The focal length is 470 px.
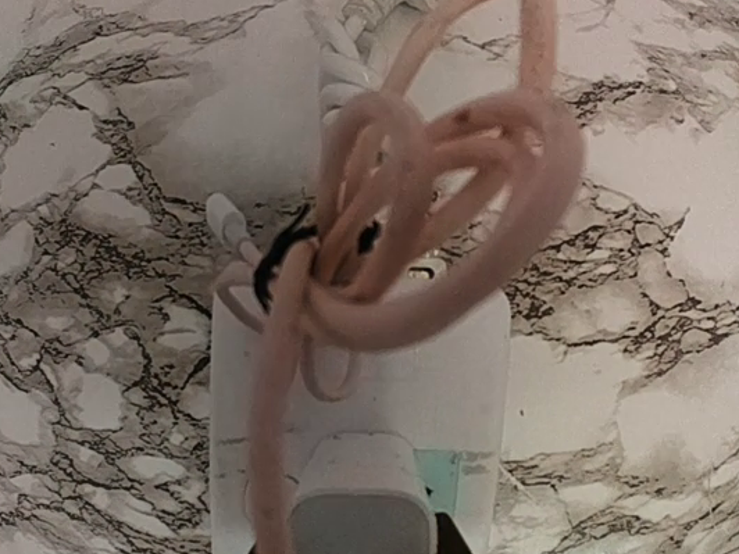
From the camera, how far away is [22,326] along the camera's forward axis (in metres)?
0.147

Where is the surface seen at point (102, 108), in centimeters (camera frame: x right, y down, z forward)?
(-10.3, -6.6, 15.4)

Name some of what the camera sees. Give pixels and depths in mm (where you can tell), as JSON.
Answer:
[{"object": "white plug", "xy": [366, 506], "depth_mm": 69}, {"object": "white power strip", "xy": [459, 382], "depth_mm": 115}, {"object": "coiled pink cable", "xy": [445, 217]}]

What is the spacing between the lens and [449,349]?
0.379ft

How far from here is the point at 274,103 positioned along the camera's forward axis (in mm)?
153

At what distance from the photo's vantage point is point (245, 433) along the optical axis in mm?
112

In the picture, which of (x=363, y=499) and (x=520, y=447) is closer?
(x=363, y=499)

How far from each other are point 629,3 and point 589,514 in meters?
0.205

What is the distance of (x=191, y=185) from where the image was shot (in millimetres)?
151

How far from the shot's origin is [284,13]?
15.7cm

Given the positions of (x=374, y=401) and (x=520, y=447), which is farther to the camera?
(x=520, y=447)

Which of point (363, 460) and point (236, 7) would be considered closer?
point (363, 460)

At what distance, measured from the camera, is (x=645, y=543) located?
13.9 cm

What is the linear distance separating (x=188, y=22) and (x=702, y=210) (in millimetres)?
212

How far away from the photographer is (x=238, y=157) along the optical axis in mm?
151

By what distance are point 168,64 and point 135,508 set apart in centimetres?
16.6

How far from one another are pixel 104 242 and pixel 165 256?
1.03 inches

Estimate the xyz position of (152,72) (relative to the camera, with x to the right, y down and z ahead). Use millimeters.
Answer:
(-82, -79, 155)
